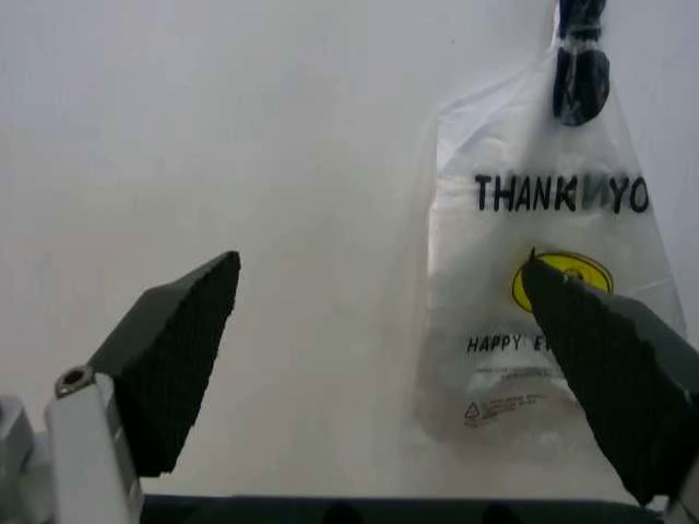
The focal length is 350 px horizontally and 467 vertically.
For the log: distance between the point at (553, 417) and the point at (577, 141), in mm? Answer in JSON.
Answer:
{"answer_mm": 253}
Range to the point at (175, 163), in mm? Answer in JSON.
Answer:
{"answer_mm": 405}
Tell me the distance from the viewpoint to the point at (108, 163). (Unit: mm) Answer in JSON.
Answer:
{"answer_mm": 401}
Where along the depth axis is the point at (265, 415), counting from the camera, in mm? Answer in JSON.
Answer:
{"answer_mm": 493}
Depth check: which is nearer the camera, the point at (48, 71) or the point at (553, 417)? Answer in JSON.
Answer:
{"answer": "point at (48, 71)"}
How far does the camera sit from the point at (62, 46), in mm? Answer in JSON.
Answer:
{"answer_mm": 368}
